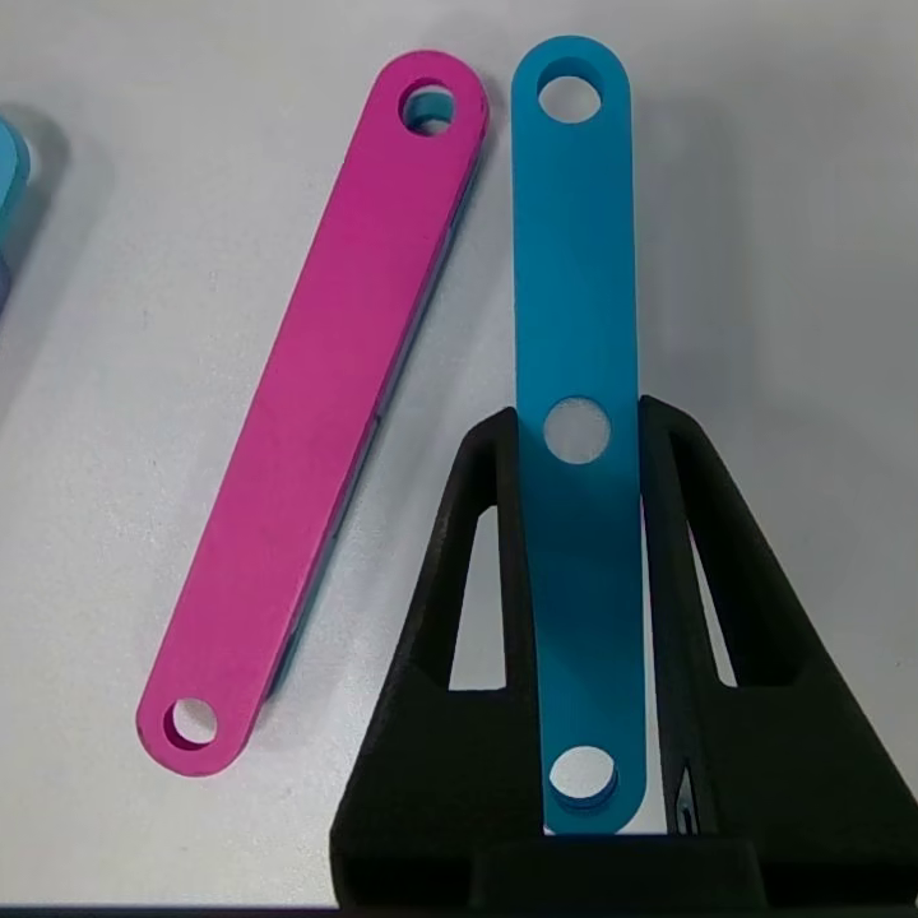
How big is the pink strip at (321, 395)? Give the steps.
Physical size ≈ 12.9 cm
Edge pixels: (179, 771), (451, 56)
Size in pixels = √((451 - 179)² + (771 - 56)²) = 765 px
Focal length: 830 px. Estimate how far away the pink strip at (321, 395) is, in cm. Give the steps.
Depth = focal length · physical size / size in pixels = 830 · 12.9 / 765 = 14.0 cm
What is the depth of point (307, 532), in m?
0.14
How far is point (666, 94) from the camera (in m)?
0.15
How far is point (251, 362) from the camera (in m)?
0.15
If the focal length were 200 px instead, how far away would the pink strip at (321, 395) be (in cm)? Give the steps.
Depth = focal length · physical size / size in pixels = 200 · 12.9 / 765 = 3.4 cm
